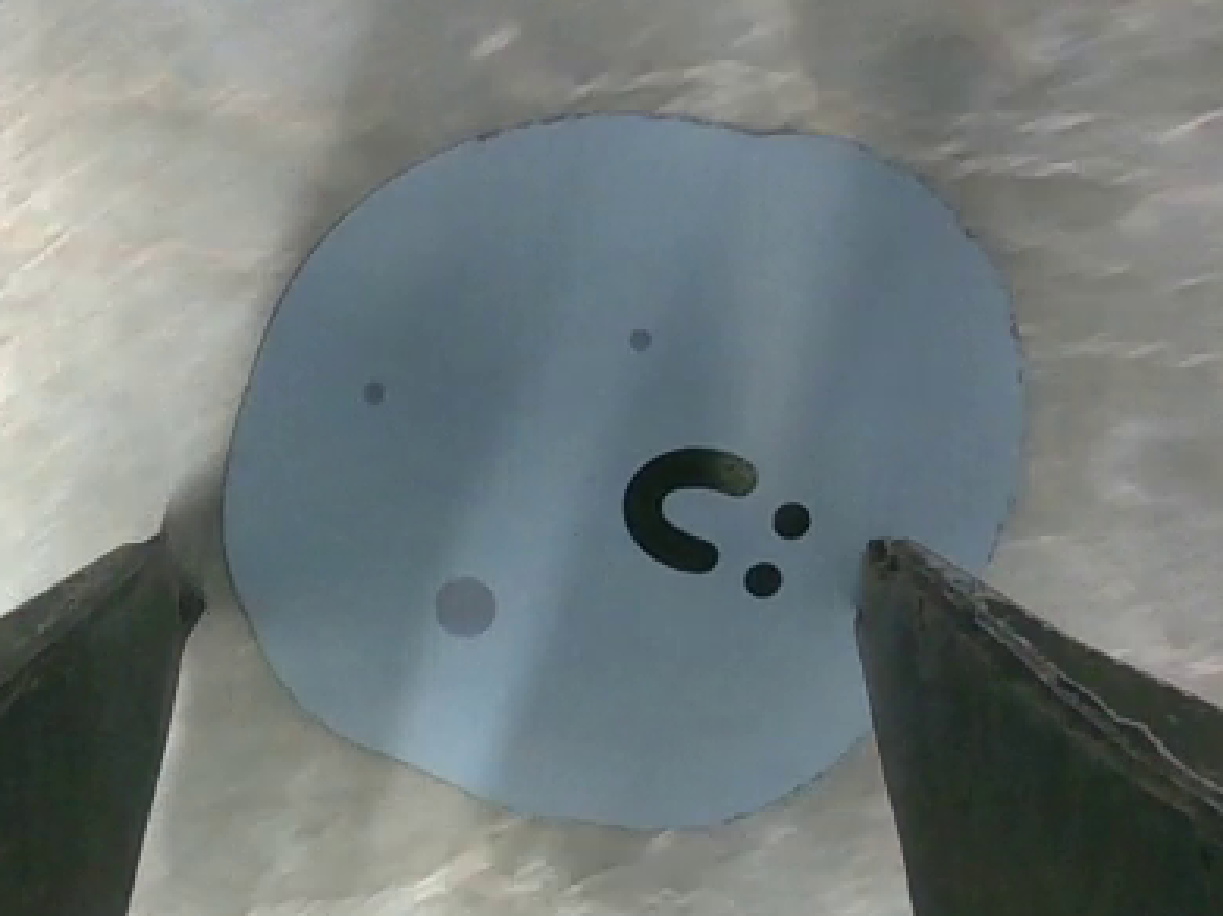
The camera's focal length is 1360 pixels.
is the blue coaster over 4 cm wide yep
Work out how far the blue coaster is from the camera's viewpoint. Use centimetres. 14.9
